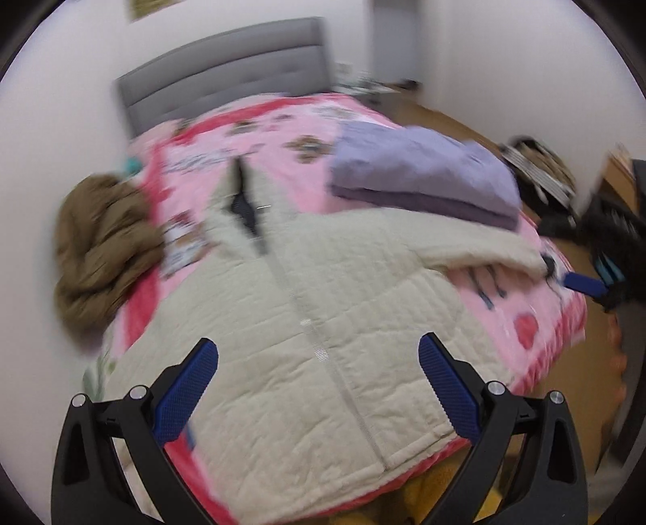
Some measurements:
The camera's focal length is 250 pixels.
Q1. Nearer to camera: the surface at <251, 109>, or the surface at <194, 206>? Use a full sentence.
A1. Out of the surface at <251, 109> and the surface at <194, 206>, closest to the camera is the surface at <194, 206>.

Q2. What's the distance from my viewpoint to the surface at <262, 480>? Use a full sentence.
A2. Along the camera's viewing axis, the surface at <262, 480> is 27.5cm out.

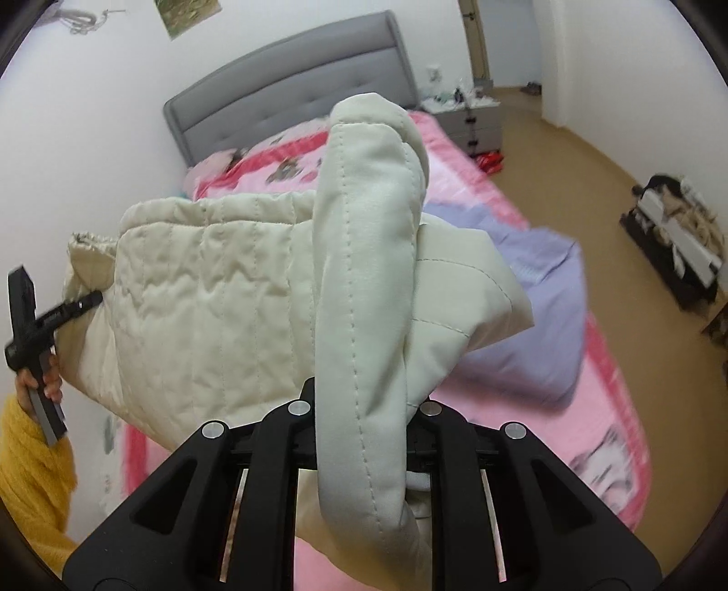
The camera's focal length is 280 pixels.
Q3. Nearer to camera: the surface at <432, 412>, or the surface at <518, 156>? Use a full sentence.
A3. Out of the surface at <432, 412> and the surface at <518, 156>, closest to the camera is the surface at <432, 412>.

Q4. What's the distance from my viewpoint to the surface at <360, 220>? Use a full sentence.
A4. Along the camera's viewing axis, the surface at <360, 220> is 8.7cm out.

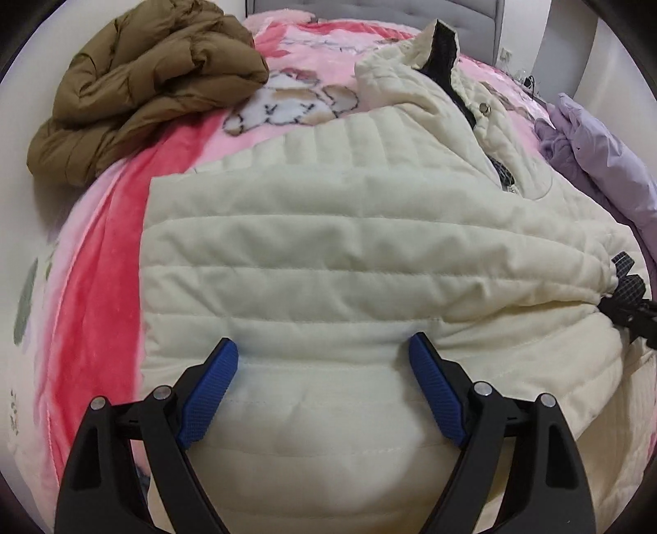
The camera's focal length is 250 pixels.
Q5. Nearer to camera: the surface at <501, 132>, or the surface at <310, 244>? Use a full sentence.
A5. Out of the surface at <501, 132> and the surface at <310, 244>, closest to the camera is the surface at <310, 244>.

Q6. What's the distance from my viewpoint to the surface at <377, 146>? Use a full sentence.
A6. Along the camera's viewing axis, the surface at <377, 146> is 15.2cm out.

